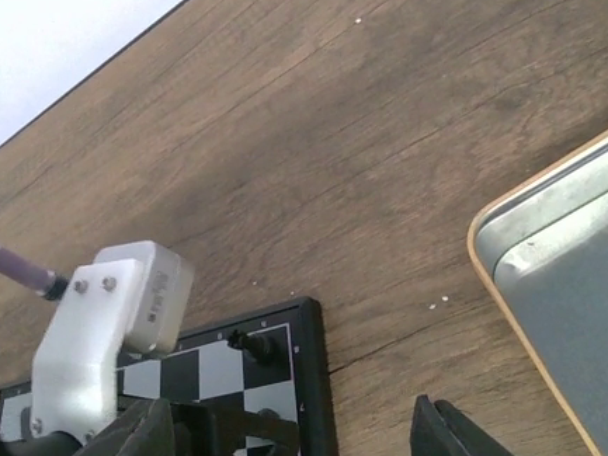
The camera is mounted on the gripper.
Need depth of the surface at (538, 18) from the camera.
~33.2 cm.
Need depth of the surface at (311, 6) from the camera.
~44.1 cm.
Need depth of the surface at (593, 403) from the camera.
~24.2 cm.
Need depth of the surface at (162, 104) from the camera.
~48.8 cm.
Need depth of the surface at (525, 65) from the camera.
~32.4 cm.
